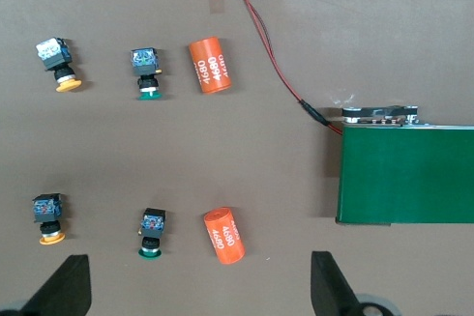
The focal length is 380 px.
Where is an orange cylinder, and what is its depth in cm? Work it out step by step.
Position in the image: (222, 229)
Opposite edges: (215, 210), (234, 262)
Span in the image = √((234 − 215)² + (262 − 210)²) = 55 px
Physical span ≈ 8.9 cm
Depth = focal length × physical span ÷ span in the image = 380 × 8.9 ÷ 55 = 61.5 cm
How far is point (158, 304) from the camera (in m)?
0.67
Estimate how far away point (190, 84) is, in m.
0.60
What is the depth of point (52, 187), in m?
0.63
